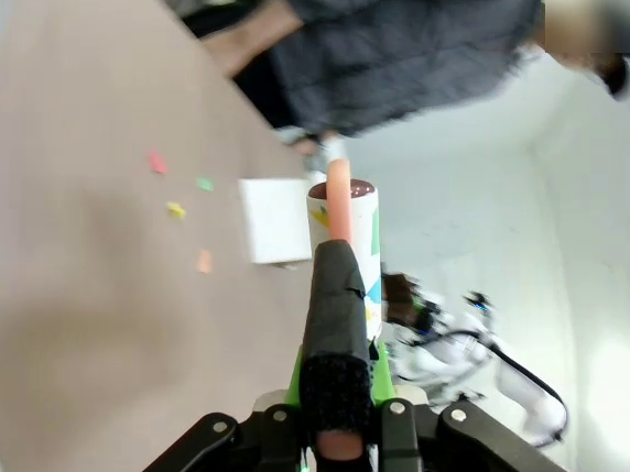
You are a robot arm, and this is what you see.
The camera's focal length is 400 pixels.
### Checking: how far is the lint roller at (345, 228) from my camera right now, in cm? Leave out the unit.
17.2

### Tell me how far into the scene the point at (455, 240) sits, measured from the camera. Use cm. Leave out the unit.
412.2

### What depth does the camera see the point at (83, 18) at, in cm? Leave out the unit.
21.4

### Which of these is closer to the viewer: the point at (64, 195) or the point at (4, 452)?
point at (4, 452)

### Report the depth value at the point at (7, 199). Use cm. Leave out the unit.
15.0

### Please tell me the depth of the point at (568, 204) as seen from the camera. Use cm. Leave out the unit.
321.3

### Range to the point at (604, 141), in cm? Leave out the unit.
233.6

